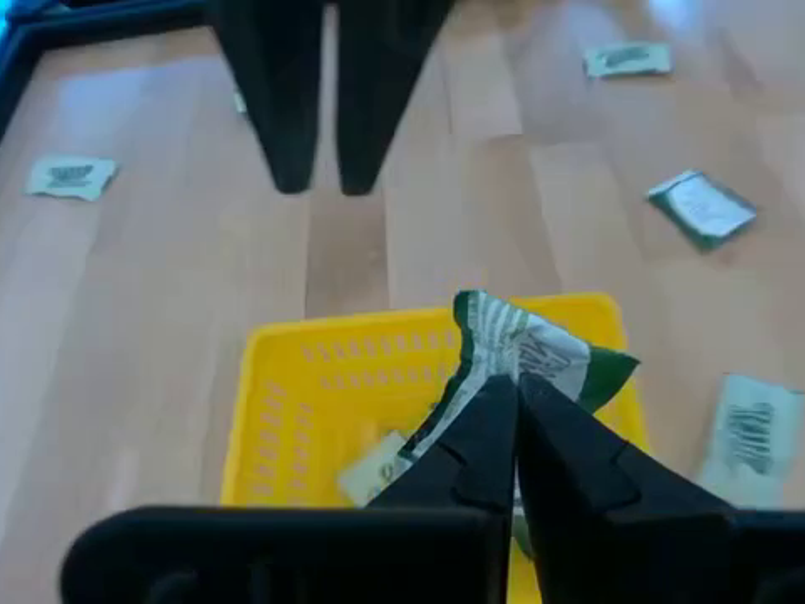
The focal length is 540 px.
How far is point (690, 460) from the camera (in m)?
0.24
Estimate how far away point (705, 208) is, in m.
0.31
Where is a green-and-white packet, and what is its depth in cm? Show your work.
Location: (760, 408)
Edge pixels: (711, 433), (793, 455)
Apparent size = √((793 − 711)² + (455 − 433)²) = 85 px
Real size ≈ 3.5 cm
Depth = focal length × real size / apparent size = 540 × 3.5 / 85 = 22.2 cm
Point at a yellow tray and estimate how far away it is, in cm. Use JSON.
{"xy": [344, 376], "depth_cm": 26.0}
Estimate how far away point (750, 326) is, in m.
0.27
